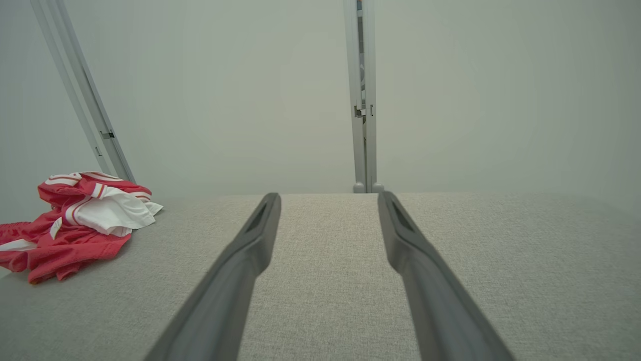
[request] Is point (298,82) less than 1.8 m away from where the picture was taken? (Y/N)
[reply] Y
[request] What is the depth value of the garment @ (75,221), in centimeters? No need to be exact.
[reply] 39 cm
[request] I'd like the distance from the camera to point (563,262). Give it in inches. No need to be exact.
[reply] 11 in
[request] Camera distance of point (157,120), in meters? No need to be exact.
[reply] 0.92 m
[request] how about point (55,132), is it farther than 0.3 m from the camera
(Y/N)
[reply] Y
